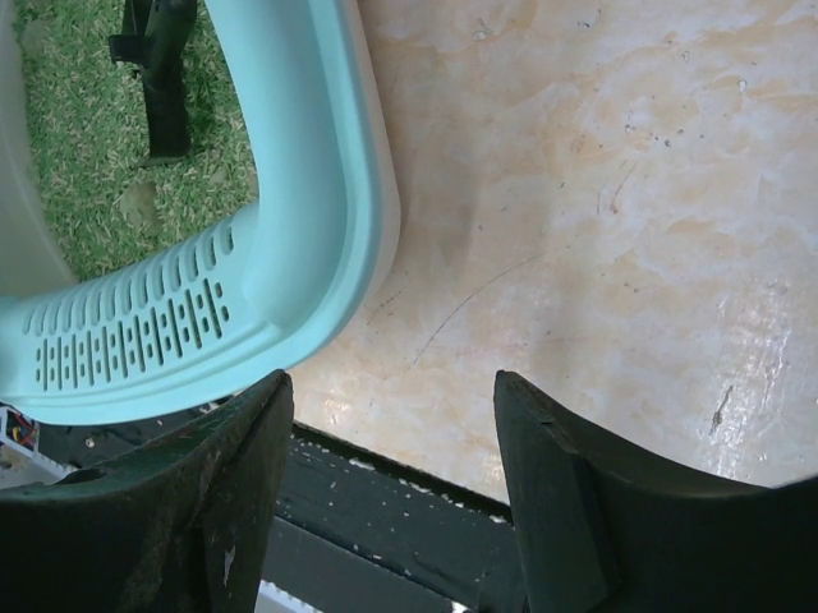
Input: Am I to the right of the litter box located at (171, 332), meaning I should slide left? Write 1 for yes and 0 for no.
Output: 1
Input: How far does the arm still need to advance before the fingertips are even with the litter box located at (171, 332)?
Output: 7.3 cm.
